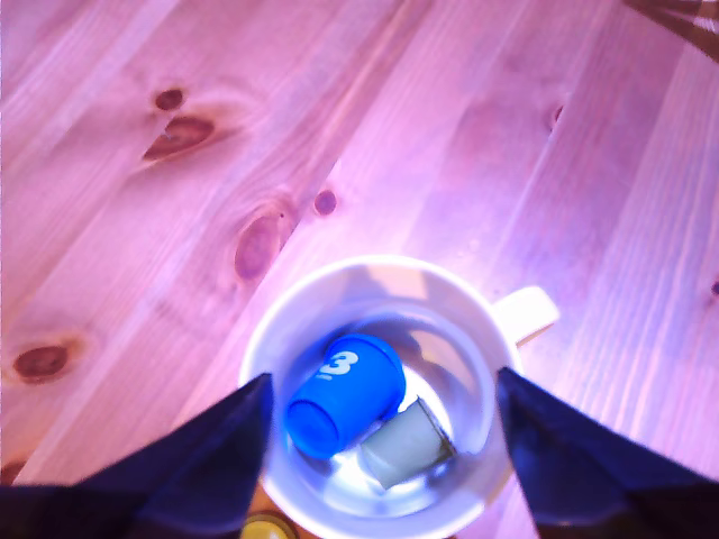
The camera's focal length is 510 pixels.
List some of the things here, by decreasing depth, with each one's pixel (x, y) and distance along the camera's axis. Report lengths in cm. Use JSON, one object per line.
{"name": "white mug", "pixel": [453, 344], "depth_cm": 18.0}
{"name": "blue plastic cup", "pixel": [361, 381], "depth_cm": 16.8}

